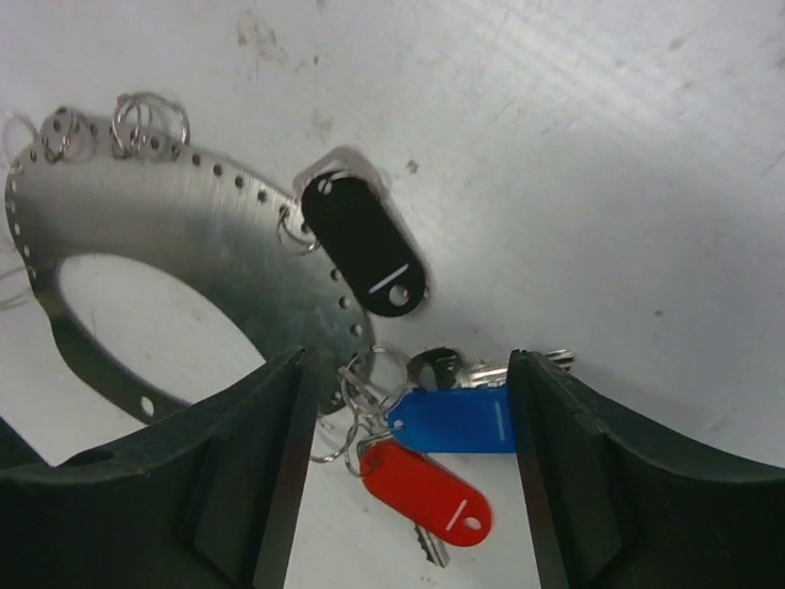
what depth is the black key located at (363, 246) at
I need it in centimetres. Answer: Somewhere near 16.3 cm.
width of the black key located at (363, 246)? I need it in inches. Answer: Close to 0.9 in.
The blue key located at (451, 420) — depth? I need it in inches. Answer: About 6.7 in from the camera.
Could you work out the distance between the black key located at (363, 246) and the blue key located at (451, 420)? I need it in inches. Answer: Straight line: 2.4 in.
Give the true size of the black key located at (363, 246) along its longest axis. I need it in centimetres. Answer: I'd put the black key located at (363, 246) at 5.0 cm.
